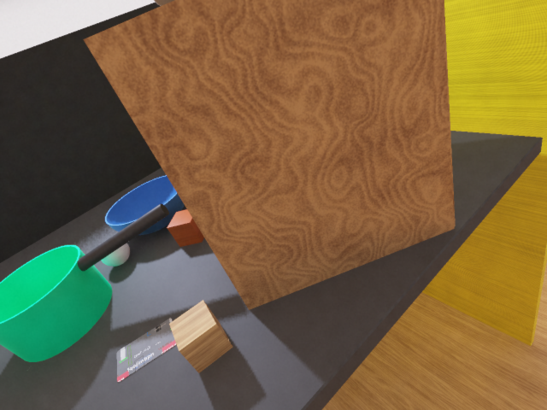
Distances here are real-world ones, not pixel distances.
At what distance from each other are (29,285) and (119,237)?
9.29 inches

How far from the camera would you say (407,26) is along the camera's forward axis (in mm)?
288

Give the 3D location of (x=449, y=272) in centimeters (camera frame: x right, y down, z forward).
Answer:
(54.0, 20.8, 96.5)

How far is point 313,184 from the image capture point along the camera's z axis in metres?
0.35

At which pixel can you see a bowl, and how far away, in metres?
[144, 204], 0.789 metres

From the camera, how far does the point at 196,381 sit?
0.37 metres

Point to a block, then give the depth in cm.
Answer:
[200,336], 36.3 cm

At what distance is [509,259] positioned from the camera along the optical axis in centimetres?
77.4

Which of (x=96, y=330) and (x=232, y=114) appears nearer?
(x=232, y=114)

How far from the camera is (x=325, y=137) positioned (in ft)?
1.07

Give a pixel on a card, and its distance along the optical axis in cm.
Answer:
[144,349], 43.8 cm

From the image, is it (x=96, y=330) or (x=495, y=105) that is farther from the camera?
(x=495, y=105)

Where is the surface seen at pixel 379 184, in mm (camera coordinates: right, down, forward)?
(123, -23, 368)

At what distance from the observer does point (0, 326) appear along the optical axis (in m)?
0.44

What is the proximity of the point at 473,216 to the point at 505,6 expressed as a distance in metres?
0.36

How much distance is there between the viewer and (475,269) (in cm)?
87.7

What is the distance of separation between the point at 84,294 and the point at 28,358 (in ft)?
0.40

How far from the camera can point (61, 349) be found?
49.2 cm

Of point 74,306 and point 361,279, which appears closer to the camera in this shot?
point 361,279

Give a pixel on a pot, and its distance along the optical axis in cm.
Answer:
[66, 301], 48.3 cm

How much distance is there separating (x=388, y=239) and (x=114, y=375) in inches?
15.95
